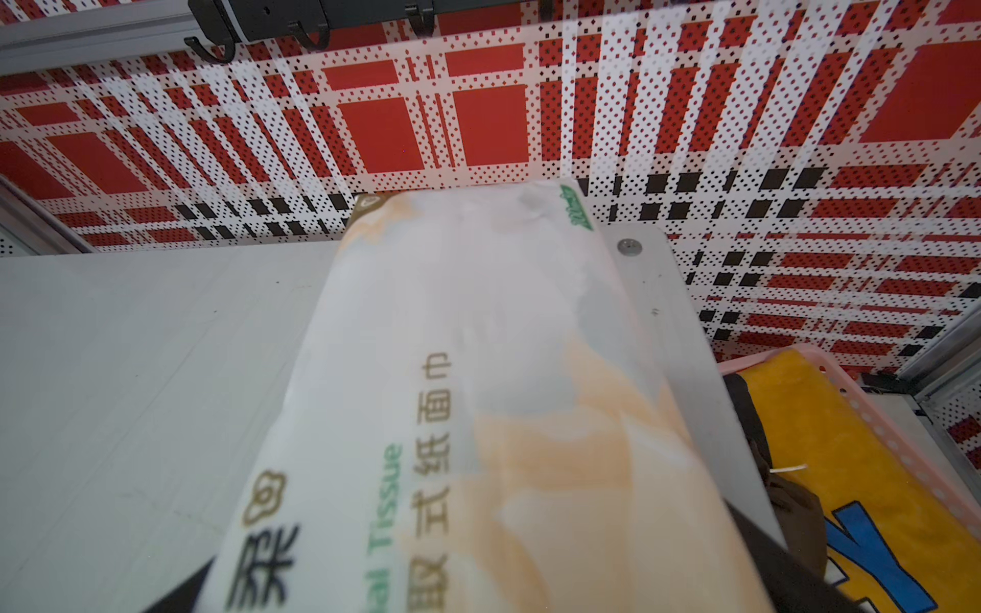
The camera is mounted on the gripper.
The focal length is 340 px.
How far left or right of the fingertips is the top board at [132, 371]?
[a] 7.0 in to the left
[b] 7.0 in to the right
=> a
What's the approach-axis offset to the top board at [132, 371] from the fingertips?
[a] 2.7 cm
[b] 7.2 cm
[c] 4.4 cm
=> b
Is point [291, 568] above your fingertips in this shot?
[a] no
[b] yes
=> a
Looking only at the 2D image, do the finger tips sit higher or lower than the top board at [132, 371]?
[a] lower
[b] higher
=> a
